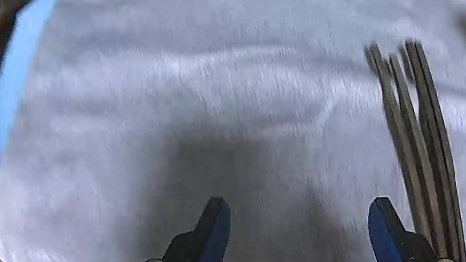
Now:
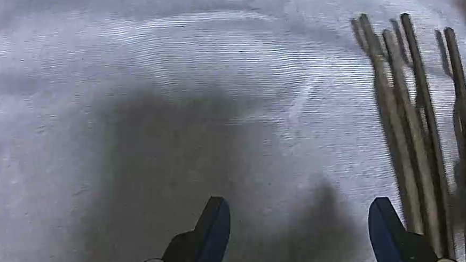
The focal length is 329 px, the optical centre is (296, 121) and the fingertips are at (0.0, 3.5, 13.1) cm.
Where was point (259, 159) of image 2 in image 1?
[291, 166]
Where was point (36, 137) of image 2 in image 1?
[107, 152]
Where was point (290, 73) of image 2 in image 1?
[316, 96]
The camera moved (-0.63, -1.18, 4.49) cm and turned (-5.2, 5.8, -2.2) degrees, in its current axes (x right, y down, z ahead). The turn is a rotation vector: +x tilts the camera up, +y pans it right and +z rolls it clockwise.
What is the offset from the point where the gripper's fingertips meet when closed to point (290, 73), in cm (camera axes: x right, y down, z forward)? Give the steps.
Same point in image 1: (316, 96)
Lens distortion: small
Corrected for the turn = (316, 96) rotated by (5.2, -5.8, 2.2) degrees = (284, 66)
Parallax in y = 66 - 73 = -7 px, too small to triangulate
Depth by eye ≈ 18.9 cm
Right of the camera = (x - centre x) · depth / focal length = (290 - 296) · 18.9 / 329 = -0.3 cm
Down from the camera = (y - centre y) · depth / focal length = (73 - 121) · 18.9 / 329 = -2.8 cm
Offset = (right, down, depth) - fingertips = (-0.3, -2.8, 18.9) - (0.0, 3.5, 13.1) = (-0.3, -6.3, 5.8) cm
Is that point where the fingertips would close? no
